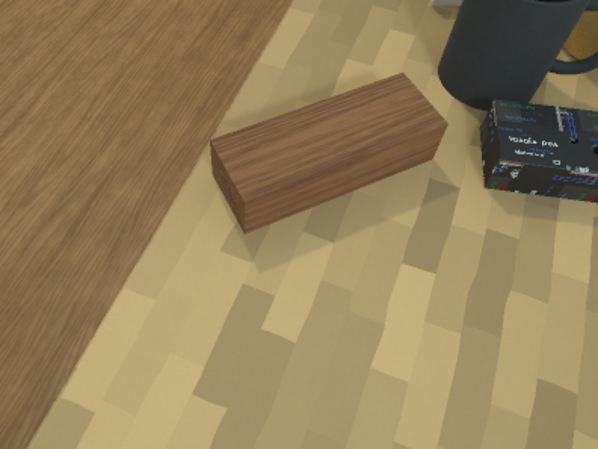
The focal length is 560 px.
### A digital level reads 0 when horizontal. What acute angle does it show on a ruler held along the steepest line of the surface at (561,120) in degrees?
0

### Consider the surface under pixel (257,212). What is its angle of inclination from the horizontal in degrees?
90

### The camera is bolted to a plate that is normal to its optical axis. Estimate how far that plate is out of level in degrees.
32

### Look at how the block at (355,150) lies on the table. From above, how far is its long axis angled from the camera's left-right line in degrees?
28

